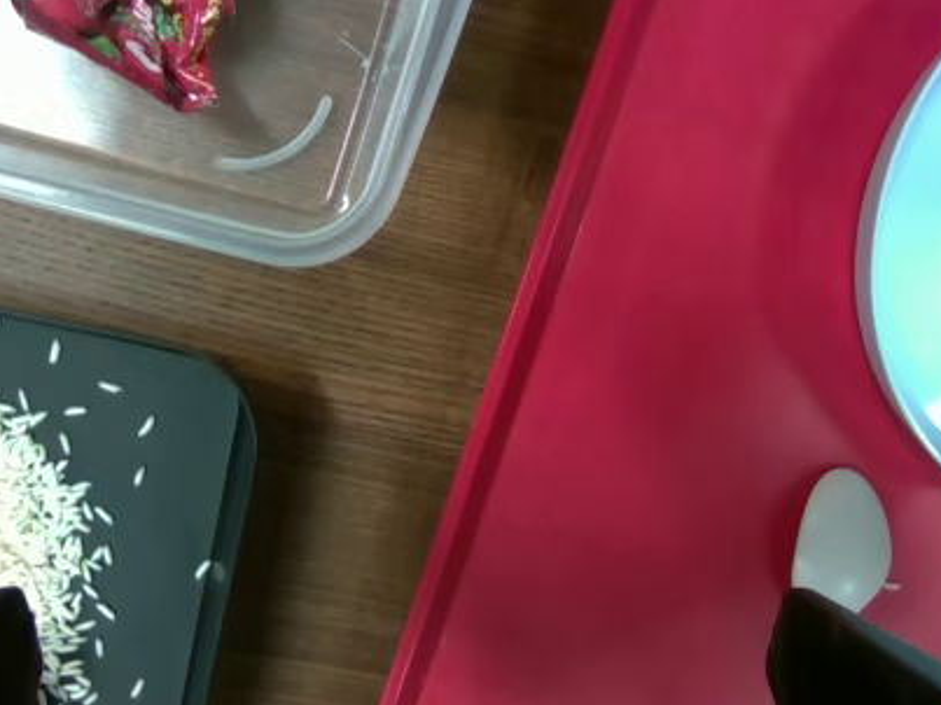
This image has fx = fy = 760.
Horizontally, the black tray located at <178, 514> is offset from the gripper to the left.
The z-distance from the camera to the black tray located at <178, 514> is 0.235m.
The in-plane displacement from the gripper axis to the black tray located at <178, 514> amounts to 0.071m left and 0.074m down.
